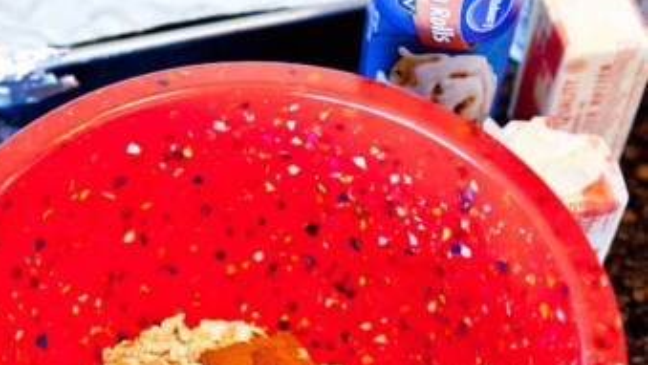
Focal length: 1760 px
Question: what depth is the package wrapper at (572, 174) at
(in m) Leave out the unit.
Answer: 0.679

Question: what depth is the blue can label at
(in m) Leave out the unit.
Answer: 0.654

Question: what depth is the spot at (266, 140) at
(in m) Leave out the unit.
Answer: 0.668

Question: what depth is the spot at (528, 360) at
(in m) Leave out the unit.
Answer: 0.619

Question: what depth is the spot at (12, 4) at
(in m) Leave out the unit.
Answer: 0.803

Question: what depth is the spot at (75, 331) at
(in m) Leave out the unit.
Answer: 0.679

